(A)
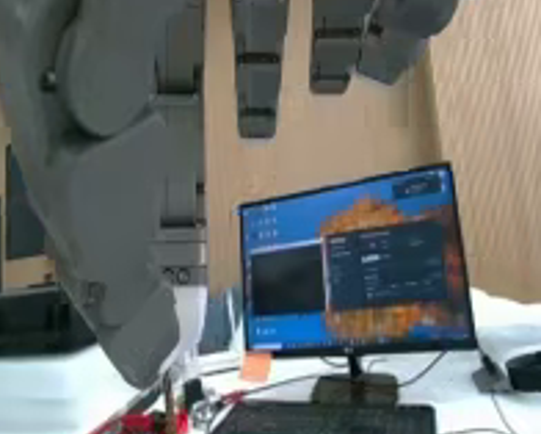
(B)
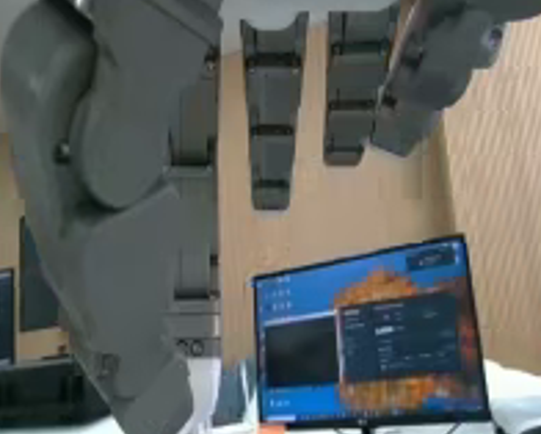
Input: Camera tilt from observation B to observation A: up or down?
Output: Down
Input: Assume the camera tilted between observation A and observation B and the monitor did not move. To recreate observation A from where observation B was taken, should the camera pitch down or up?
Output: Down
